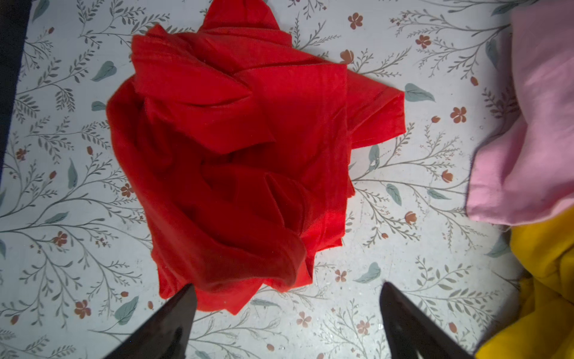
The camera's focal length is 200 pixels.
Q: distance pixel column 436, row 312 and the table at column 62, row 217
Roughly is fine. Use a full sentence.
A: Pixel column 436, row 312 and the table at column 62, row 217 are 40 centimetres apart.
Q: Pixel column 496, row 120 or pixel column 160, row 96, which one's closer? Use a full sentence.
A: Of pixel column 160, row 96 and pixel column 496, row 120, the shallower in depth is pixel column 160, row 96.
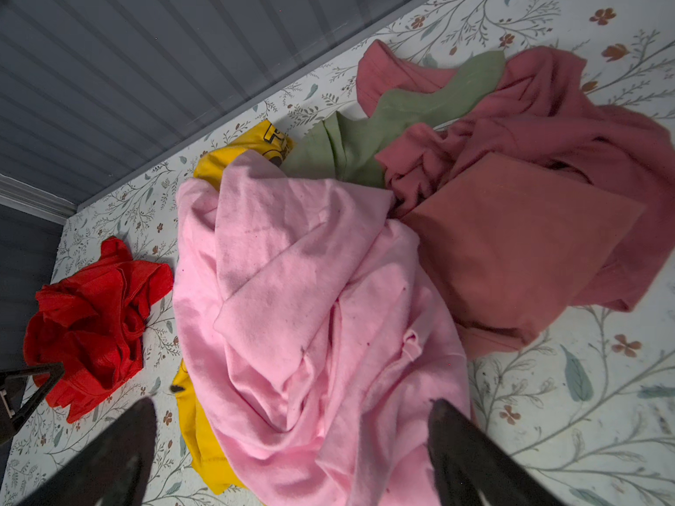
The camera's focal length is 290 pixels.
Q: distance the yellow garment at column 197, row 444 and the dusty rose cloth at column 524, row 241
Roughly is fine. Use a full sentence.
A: The yellow garment at column 197, row 444 and the dusty rose cloth at column 524, row 241 are 33 centimetres apart.
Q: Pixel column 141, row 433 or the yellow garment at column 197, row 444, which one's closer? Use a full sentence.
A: Of the yellow garment at column 197, row 444 and pixel column 141, row 433, the shallower in depth is pixel column 141, row 433.
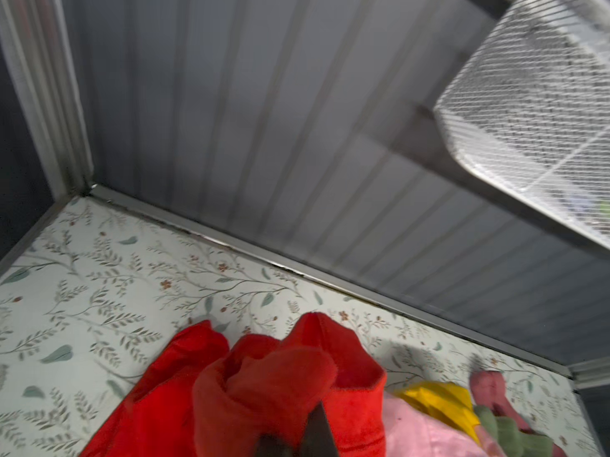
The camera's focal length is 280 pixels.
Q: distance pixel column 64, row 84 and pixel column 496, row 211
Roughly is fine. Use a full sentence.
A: Pixel column 64, row 84 and pixel column 496, row 211 are 62 centimetres apart.
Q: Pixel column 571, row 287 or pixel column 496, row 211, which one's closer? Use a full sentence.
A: Of pixel column 496, row 211 and pixel column 571, row 287, the shallower in depth is pixel column 496, row 211.
